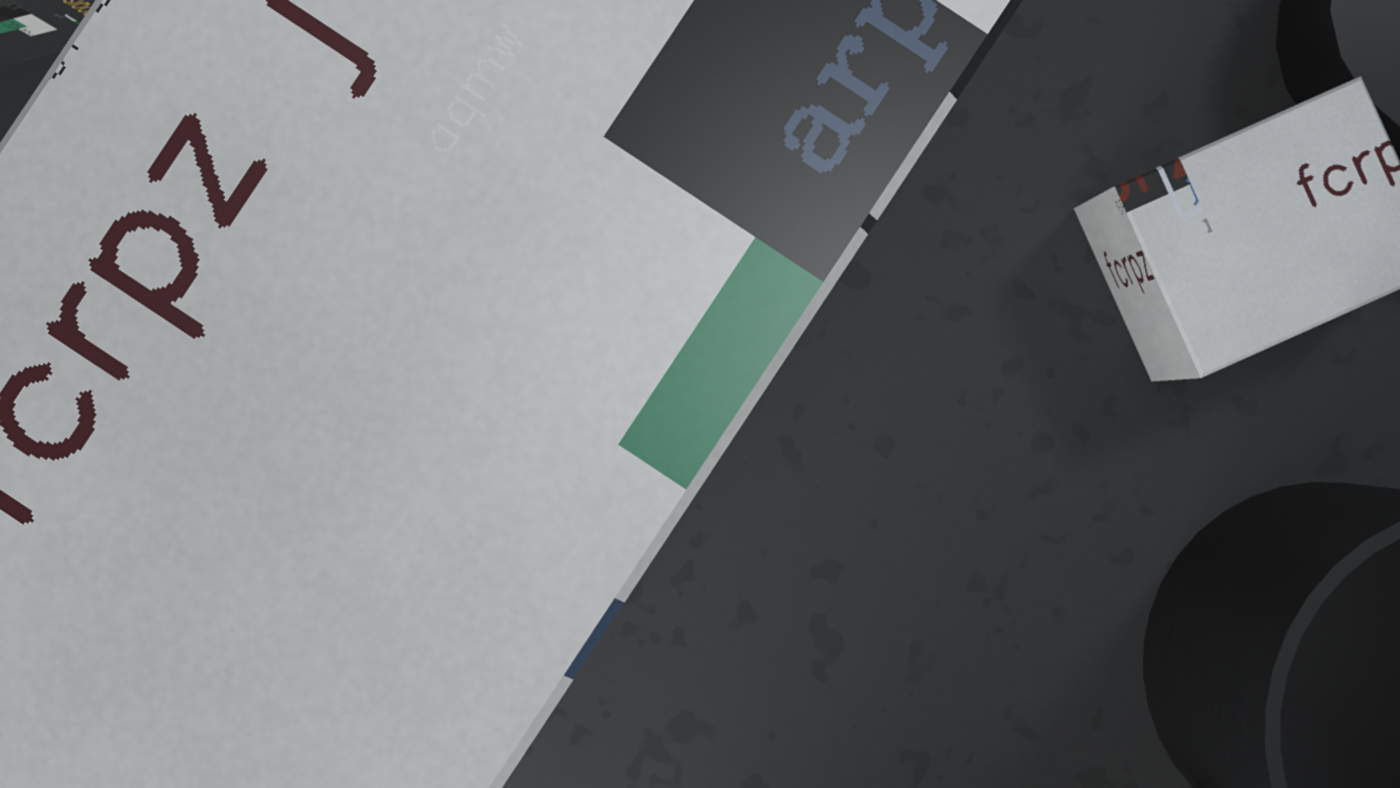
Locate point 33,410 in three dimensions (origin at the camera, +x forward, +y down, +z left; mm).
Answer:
(117, 1, 49)

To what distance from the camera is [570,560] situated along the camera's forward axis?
0.117 meters

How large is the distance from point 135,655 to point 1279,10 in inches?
14.31

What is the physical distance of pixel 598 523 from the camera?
117 millimetres

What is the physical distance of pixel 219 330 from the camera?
4.61 inches

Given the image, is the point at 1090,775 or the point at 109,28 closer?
the point at 109,28

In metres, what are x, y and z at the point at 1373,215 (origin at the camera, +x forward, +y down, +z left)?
(0.364, -0.040, -0.153)

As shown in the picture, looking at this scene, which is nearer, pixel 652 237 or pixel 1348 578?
pixel 652 237

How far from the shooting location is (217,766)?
0.383 ft

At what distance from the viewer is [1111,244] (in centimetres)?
38.7

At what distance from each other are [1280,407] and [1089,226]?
67 mm

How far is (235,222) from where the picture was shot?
0.384 ft

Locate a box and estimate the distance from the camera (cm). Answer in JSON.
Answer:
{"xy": [1253, 235], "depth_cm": 36.4}

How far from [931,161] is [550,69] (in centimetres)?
29.9

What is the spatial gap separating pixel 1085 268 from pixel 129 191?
1.053 ft

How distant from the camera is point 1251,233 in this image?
0.364 metres

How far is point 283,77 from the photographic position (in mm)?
117

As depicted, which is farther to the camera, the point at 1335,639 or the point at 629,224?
the point at 1335,639
